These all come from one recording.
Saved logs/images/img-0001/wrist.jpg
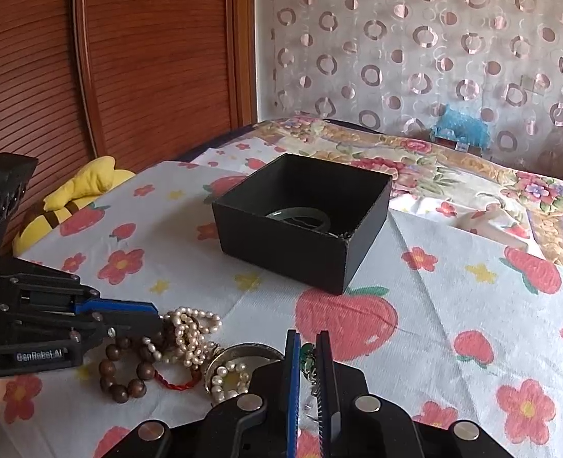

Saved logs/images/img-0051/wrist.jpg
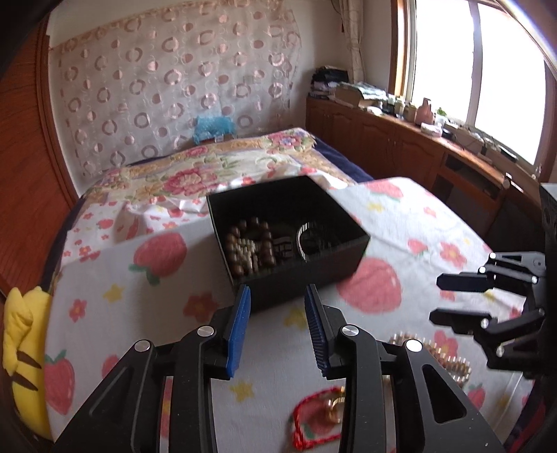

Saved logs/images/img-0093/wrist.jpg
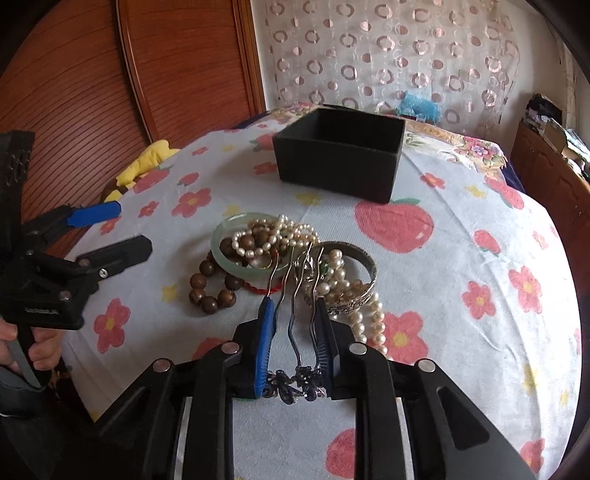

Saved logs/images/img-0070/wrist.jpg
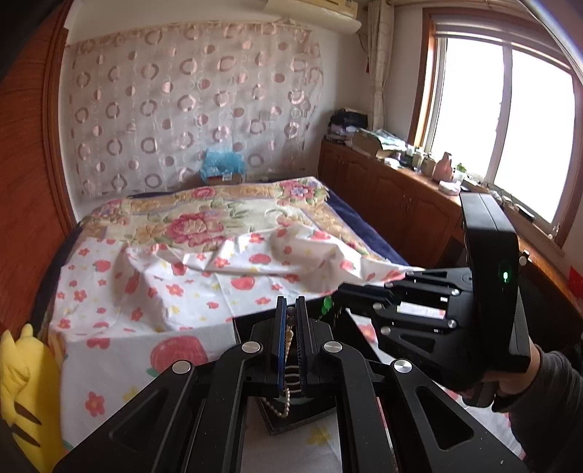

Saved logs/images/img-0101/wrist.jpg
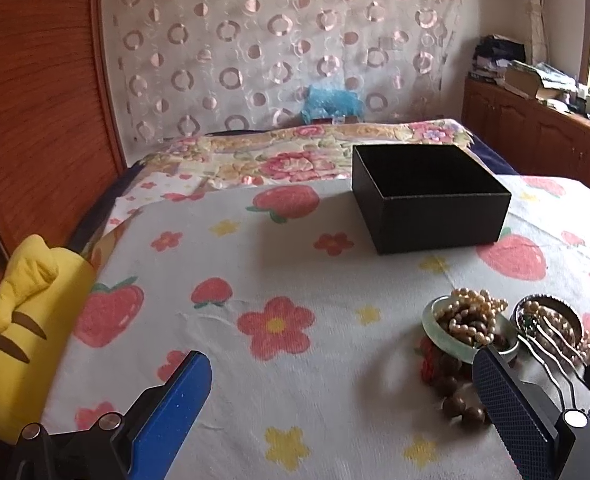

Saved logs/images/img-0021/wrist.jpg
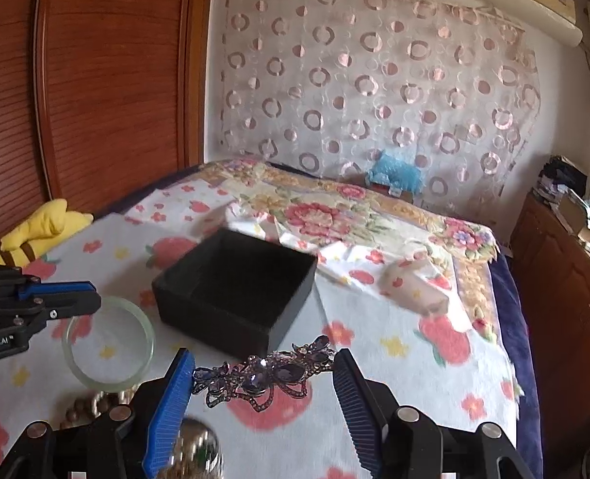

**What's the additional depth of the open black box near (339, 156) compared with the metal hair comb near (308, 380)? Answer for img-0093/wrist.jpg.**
10.6 cm.

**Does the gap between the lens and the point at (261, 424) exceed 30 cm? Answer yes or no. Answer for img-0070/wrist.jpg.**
No.

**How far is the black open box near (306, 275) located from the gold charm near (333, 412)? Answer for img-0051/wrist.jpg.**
11.8 cm.

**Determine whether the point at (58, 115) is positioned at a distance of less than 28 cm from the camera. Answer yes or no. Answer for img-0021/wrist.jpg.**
No.

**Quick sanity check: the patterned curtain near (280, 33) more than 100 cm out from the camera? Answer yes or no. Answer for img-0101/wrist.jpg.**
Yes.

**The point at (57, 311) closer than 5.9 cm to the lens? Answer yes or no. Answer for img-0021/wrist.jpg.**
No.

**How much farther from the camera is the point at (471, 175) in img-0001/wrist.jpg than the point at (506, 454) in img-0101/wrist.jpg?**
95.2 cm.

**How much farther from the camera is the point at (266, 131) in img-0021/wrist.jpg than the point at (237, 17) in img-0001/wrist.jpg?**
98.0 cm.

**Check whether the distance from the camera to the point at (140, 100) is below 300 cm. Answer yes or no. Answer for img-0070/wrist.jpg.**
Yes.

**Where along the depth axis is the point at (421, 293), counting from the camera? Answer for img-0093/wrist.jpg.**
14.8 cm.

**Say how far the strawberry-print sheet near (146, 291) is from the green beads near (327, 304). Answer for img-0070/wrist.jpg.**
52.1 cm.

